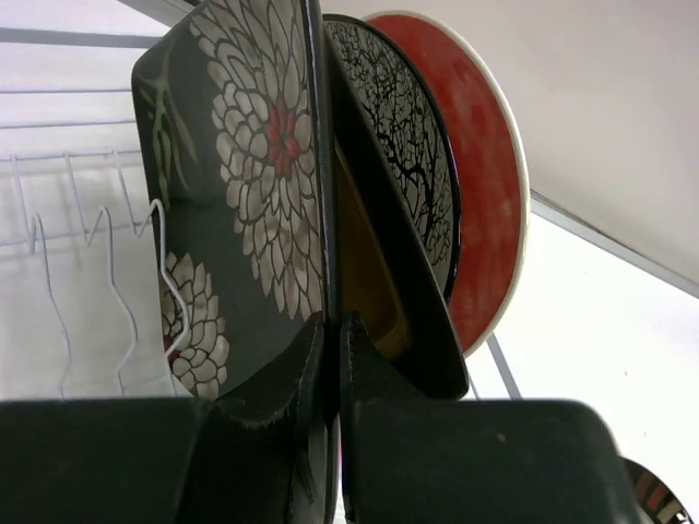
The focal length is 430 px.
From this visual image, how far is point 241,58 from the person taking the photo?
0.16 meters

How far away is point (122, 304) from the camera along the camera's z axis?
29.4 cm

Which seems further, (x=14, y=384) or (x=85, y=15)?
(x=85, y=15)

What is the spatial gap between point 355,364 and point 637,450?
1.628ft

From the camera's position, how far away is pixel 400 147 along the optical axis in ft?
0.65

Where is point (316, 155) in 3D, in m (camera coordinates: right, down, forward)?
(-0.011, -0.034, 0.135)

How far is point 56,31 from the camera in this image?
0.35 metres

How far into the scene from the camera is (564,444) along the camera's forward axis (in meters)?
0.03

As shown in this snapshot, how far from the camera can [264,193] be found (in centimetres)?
17.5

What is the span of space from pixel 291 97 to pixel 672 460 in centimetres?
56.1

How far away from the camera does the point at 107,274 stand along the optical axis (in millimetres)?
298

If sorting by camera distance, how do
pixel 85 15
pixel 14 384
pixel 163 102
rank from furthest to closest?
pixel 85 15 → pixel 14 384 → pixel 163 102

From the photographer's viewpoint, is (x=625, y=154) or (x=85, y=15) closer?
(x=85, y=15)

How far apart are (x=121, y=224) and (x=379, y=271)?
23.7 centimetres

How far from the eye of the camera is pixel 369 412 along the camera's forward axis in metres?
0.03

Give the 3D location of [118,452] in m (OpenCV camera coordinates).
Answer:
(-0.017, 0.014, 0.031)

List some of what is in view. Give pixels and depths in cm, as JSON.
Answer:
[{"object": "red-backed round plate", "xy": [481, 164], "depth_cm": 19.1}, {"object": "dark floral square plate", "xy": [246, 175], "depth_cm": 18.4}, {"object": "amber-centred square plate", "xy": [366, 273], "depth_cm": 17.0}]

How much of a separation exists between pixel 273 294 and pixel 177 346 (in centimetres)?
11.5
